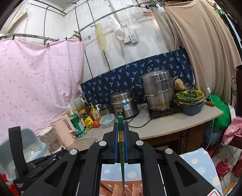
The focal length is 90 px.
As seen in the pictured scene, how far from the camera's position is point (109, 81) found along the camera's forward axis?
1148mm

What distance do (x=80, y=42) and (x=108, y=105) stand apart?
1009mm

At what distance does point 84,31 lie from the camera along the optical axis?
1115 millimetres

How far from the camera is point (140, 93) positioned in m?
1.111

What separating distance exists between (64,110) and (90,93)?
17.85 inches

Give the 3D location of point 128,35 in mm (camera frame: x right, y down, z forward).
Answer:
(99, -800, 1017)

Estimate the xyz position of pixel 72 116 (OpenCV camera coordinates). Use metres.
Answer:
(-0.467, 0.178, 0.818)

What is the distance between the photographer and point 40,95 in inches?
24.56

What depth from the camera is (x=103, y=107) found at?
1.161 m

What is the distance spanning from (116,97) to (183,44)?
37.23 inches

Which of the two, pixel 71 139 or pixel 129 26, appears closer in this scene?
pixel 71 139

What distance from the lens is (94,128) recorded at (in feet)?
3.016

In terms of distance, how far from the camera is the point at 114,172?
15.07 inches

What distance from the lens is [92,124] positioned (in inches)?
37.96

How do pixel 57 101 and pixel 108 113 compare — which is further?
pixel 108 113

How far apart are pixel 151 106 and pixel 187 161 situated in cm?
54.6

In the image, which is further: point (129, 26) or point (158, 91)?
point (129, 26)
